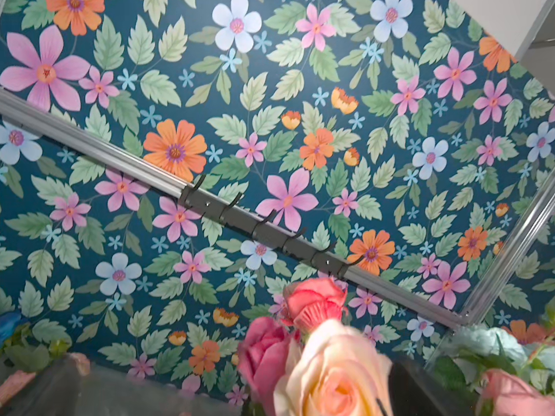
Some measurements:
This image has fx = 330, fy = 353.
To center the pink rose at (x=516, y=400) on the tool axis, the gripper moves 23.7 centimetres to the right and 19.0 centimetres down.
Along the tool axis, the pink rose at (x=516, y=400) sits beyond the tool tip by 10.8 centimetres.
